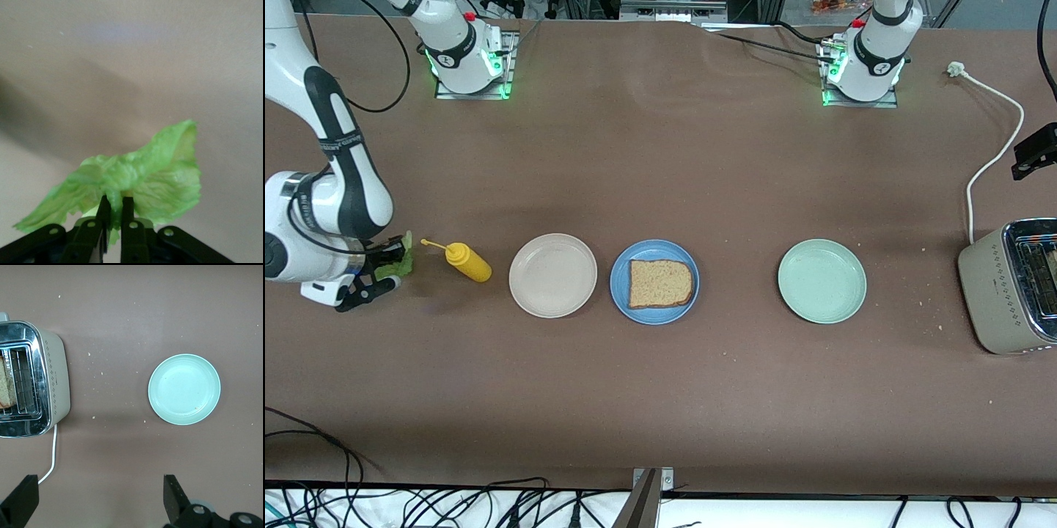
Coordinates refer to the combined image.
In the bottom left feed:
How much reach is still needed along the approach axis to get level with the toaster at pixel column 56, row 383?
1. 37.6 in
2. 22.5 in
3. 13.4 in
Answer:
3
Tell me how to nudge the arm so it's aiming right at the toaster at pixel column 56, row 383.
1. 5.1 in to the right, 2.7 in down
2. 5.1 in to the left, 2.7 in down
3. 5.1 in to the left, 2.7 in up
4. 5.1 in to the right, 2.7 in up
Answer:
3
